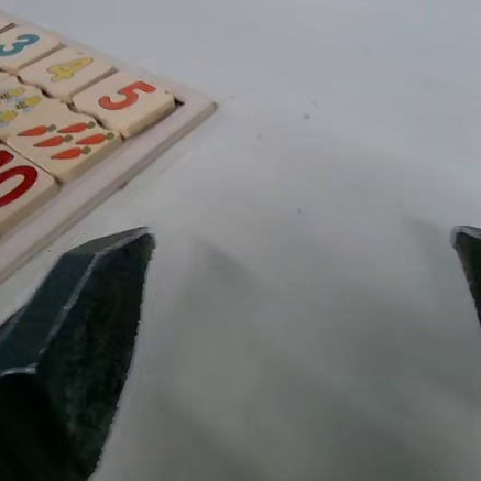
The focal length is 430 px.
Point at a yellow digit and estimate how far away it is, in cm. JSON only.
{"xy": [62, 70], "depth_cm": 18.9}
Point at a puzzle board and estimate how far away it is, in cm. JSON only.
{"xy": [33, 123], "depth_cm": 16.4}
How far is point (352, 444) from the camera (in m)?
0.091
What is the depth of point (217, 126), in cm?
16.5
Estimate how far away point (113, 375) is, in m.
0.075
